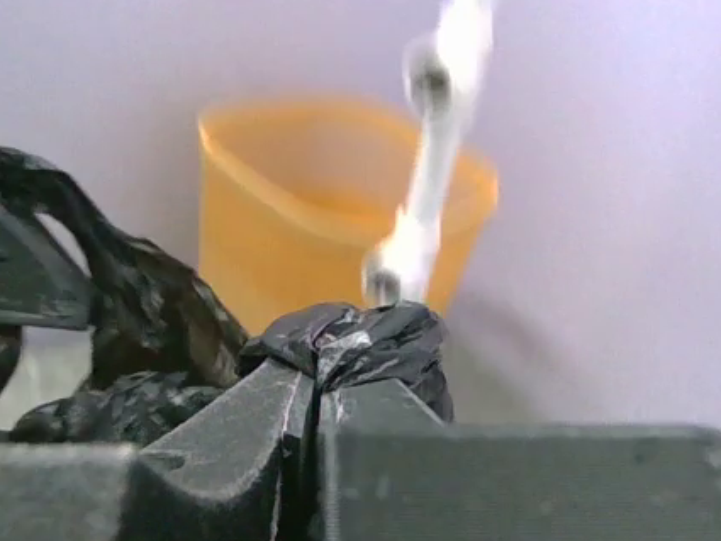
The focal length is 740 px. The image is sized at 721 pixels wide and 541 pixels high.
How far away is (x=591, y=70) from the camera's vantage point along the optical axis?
794 mm

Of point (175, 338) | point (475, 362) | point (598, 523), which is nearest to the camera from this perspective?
point (598, 523)

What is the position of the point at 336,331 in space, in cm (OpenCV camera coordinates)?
(-0.4, 1.0, 12.8)

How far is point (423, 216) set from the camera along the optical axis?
52.3 cm

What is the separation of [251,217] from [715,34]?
1.522ft

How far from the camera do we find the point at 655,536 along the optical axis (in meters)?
0.03

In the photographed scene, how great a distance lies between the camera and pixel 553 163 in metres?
0.85

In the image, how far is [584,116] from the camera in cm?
81.0

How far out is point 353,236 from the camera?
0.57 meters

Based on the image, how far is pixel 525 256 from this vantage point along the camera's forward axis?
910 mm

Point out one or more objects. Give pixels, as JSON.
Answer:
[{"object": "trash bin", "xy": [307, 206]}]

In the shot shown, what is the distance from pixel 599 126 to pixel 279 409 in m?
0.77

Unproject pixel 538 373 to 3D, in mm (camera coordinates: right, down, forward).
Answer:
(218, 126, 910)

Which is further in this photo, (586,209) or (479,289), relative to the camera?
(479,289)

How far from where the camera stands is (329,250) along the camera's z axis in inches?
22.83

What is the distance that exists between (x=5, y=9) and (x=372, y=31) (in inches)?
15.63

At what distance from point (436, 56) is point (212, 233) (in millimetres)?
298

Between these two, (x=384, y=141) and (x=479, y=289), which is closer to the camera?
(x=384, y=141)
